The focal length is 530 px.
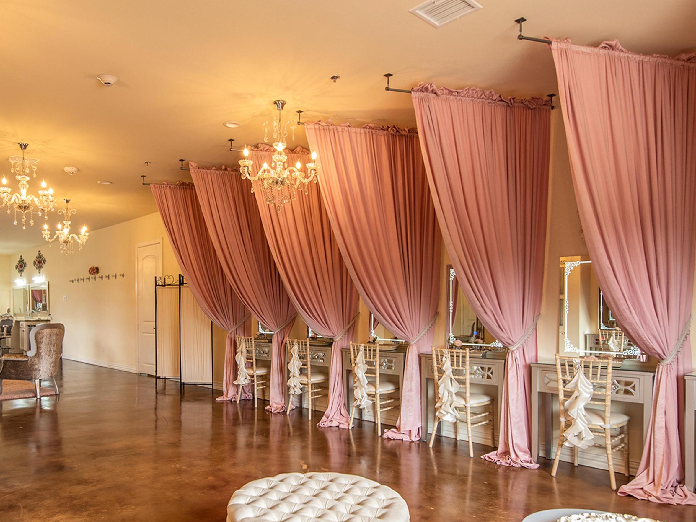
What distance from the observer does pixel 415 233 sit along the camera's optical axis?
566 cm

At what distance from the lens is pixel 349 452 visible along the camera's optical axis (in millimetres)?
4942

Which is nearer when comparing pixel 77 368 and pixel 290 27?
pixel 290 27

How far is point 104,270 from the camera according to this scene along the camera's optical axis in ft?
40.1

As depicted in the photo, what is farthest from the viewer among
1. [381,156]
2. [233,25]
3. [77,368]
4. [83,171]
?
[77,368]

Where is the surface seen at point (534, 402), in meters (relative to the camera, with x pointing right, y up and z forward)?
(1.68, -1.29, 4.73)

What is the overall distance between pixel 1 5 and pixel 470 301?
4129 millimetres

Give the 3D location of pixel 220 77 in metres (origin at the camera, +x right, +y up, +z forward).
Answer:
(-1.09, 1.54, 4.56)

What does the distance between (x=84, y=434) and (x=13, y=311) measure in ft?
45.7

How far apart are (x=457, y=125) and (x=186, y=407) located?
203 inches

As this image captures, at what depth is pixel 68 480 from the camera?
160 inches

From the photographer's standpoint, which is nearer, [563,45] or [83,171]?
[563,45]

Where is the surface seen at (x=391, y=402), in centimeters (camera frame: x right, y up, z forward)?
(50, -165, 599)

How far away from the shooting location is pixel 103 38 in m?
3.87

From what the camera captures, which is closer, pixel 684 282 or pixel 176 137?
pixel 684 282

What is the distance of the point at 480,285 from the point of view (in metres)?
4.77

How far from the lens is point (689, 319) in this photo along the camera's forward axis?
4.08 metres

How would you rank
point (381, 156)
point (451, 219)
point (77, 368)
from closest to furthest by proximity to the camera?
point (451, 219) < point (381, 156) < point (77, 368)

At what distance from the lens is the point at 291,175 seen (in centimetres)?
536

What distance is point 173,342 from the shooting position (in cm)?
962

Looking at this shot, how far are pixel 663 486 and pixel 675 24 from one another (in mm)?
3238

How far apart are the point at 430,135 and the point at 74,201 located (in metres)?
7.33

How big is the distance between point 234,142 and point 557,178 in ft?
11.7
